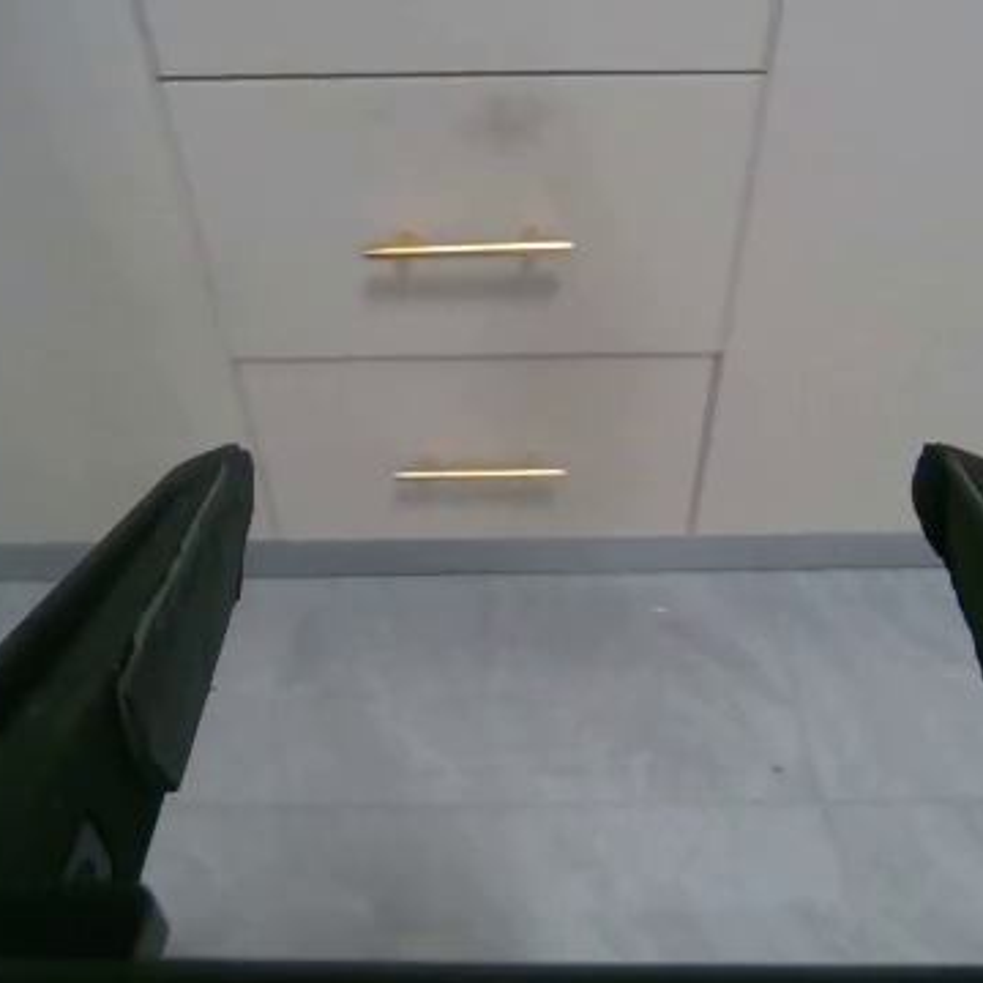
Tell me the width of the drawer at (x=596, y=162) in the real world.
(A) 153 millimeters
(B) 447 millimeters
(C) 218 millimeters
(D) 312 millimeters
(C) 218 millimeters
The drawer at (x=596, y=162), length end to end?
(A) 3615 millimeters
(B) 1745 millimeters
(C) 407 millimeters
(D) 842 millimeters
(C) 407 millimeters
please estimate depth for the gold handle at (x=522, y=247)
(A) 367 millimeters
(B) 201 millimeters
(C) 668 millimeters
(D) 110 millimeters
(C) 668 millimeters
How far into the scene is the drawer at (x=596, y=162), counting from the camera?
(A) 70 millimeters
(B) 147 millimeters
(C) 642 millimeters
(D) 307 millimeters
(C) 642 millimeters
